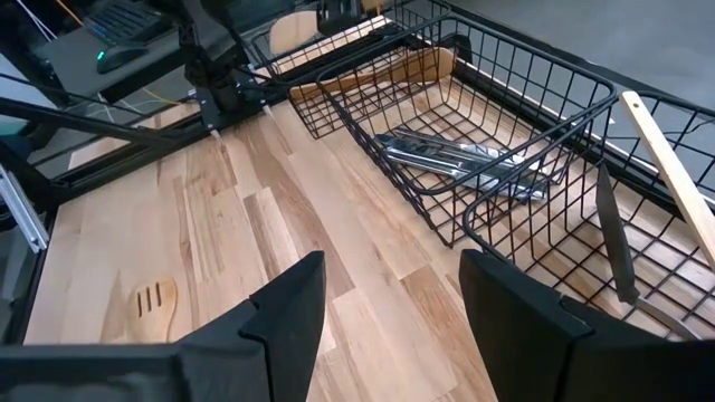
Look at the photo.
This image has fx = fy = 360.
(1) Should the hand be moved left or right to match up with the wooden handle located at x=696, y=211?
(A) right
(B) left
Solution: A
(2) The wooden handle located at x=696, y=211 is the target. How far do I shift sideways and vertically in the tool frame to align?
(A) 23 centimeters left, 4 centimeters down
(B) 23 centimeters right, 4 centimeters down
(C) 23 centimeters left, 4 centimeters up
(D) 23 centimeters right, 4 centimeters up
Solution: B
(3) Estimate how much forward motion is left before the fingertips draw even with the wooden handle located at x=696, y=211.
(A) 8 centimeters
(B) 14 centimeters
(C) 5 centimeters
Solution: B
